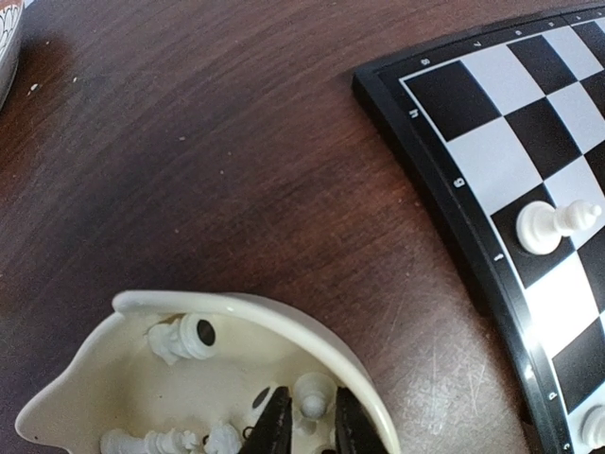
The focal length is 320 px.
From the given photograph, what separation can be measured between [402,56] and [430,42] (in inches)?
0.72

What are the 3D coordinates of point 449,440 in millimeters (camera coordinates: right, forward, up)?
(59, 108, -87)

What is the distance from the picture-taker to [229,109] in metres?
0.138

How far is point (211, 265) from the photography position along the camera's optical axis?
12.8cm

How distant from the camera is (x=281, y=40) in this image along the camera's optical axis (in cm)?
14.2

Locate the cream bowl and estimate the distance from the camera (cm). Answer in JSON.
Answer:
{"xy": [236, 312], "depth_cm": 8.4}

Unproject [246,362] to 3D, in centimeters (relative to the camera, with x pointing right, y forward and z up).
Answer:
(-2.4, 11.0, -4.7)

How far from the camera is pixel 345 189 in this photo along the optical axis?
0.418 feet

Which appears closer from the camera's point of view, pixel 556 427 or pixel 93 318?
pixel 556 427

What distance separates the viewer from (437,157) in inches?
4.30

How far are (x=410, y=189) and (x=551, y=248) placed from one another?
0.202 ft

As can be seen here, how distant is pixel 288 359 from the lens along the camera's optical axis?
0.354 feet

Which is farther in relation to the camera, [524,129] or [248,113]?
[248,113]

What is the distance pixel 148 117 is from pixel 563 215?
0.603ft

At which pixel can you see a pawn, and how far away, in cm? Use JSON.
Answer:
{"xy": [311, 395], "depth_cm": 9.6}

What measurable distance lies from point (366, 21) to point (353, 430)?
17.7cm

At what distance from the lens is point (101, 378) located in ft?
0.329

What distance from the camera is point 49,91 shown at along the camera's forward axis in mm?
157
